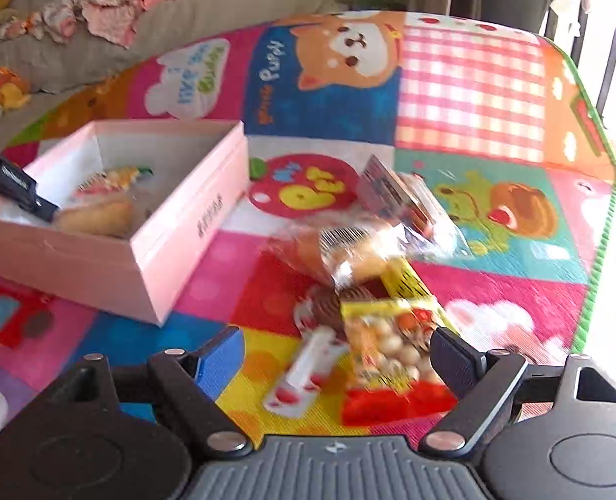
[request] Which is at less depth: point (27, 290) or point (245, 201)?
[reply] point (27, 290)
[request] What's the 3D distance point (245, 201) to point (462, 143) in centimetres? No need to be exact.
[reply] 27 centimetres
[request] camera to point (458, 376) distance pls
Use centimetres. No need to be exact.
[reply] 10 centimetres
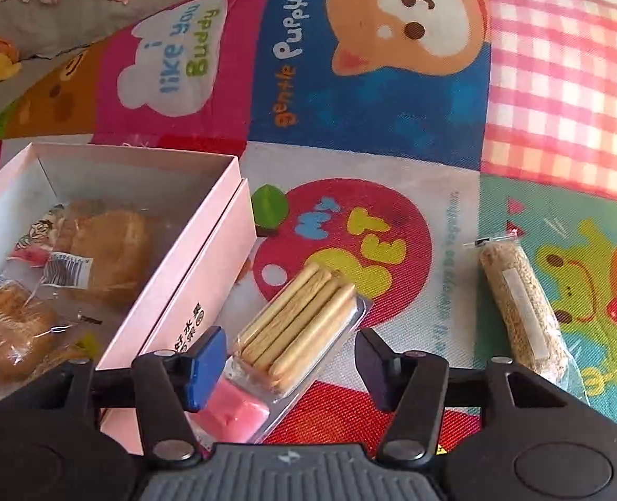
[request] Which is at less depth: point (188, 169) or point (393, 238)?
[reply] point (188, 169)
[request] What's the 3D distance point (188, 169) to point (122, 51) in centimetres? No need to be exact.
[reply] 25 centimetres
[request] camera to point (50, 278) distance pls
Use centimetres. No need to be exact.
[reply] 18 centimetres
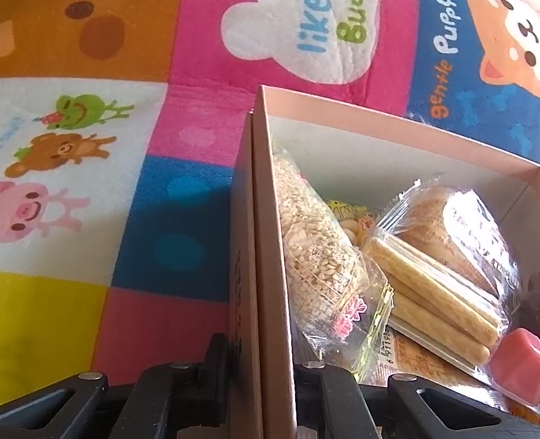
[request] Which is at less depth: point (161, 77) or point (129, 335)?
[reply] point (129, 335)
[request] What's the 3D distance point (215, 320) to point (388, 346) in centimetres? No need to be exact.
[reply] 7 centimetres
[request] camera to point (388, 346) distance pls
Use centimetres. No need to be exact.
[reply] 15 centimetres
